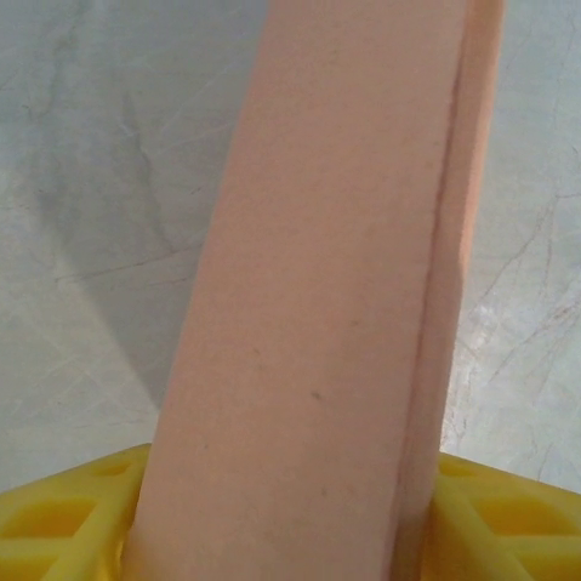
Depth aside, aligning with the wood block at x=289, y=472 needs a move of 0.1 cm right and 2.3 cm up.
